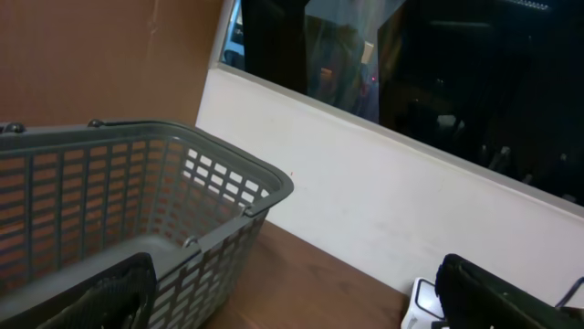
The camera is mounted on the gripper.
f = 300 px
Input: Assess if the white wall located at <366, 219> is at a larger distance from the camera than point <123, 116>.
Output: Yes
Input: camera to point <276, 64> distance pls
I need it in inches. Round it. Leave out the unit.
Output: 33
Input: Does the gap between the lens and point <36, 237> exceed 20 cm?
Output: Yes
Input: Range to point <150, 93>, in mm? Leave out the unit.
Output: 702
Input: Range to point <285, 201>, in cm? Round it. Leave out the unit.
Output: 86
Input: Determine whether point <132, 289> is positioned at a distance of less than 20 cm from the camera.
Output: Yes
